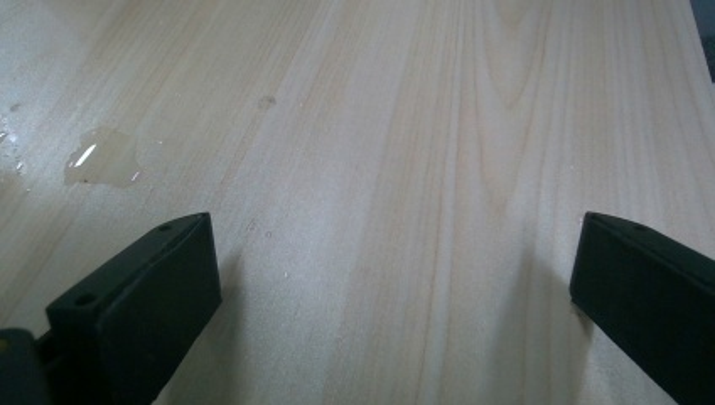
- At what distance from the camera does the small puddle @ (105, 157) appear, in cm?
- 11.4 centimeters
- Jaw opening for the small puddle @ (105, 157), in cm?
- 2.1 centimeters
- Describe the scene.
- A pale surface with a wood-grain pattern fills most of the view. A little clear liquid is spilled on the left, with a few droplets nearby. Two dark gripper fingers reach in from the lower left and right, with nothing between them.
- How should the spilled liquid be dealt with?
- Wipe it up with an absorbent cloth.
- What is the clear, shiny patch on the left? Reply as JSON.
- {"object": "small puddle of clear liquid"}
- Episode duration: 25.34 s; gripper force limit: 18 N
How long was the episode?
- 25.34 s
